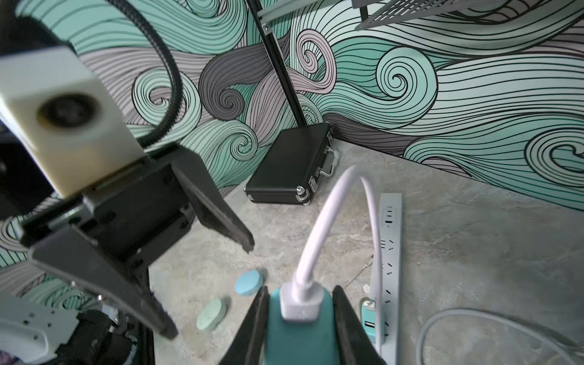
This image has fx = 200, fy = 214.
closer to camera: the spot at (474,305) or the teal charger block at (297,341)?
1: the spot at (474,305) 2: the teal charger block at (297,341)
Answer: 2
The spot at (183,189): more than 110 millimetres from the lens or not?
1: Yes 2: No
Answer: 1
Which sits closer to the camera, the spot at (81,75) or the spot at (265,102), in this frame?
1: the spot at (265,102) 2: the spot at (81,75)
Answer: 2
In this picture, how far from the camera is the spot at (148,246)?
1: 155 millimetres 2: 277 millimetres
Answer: 1
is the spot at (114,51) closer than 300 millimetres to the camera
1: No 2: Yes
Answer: 1
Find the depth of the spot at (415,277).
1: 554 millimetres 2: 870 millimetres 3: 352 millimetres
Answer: 3
